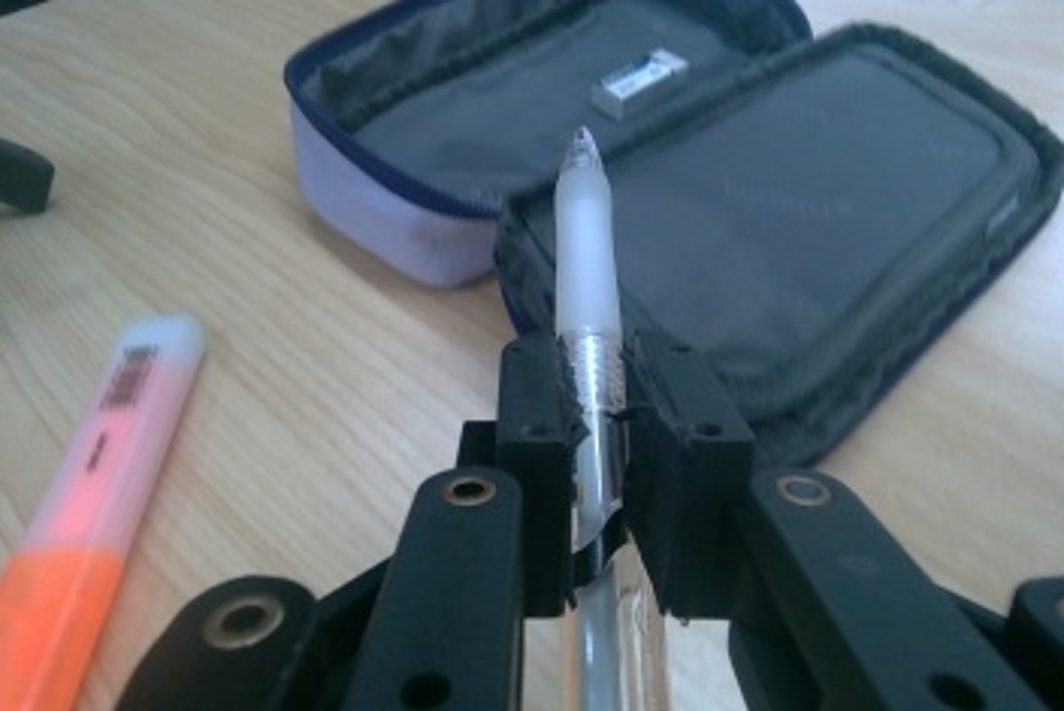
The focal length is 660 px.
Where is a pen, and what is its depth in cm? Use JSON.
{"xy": [22, 667], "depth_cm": 13.8}
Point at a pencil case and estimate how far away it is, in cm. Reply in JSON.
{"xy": [835, 176], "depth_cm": 21.6}
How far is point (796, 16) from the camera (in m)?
0.28
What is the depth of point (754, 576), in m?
0.07
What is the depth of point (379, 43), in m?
0.27
